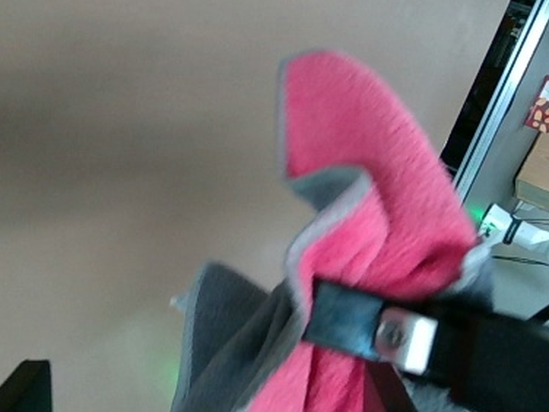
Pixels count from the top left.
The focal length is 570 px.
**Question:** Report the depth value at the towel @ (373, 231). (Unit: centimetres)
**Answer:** Estimated at 14.8 centimetres.

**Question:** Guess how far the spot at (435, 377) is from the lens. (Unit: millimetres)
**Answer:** It's about 144 millimetres away.

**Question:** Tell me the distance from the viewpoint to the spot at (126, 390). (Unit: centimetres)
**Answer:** 70.6 centimetres or so.

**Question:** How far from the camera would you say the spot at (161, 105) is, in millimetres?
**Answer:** Close to 507 millimetres.

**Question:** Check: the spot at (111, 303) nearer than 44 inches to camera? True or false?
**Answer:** true

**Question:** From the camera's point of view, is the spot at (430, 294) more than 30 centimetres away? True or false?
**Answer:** false

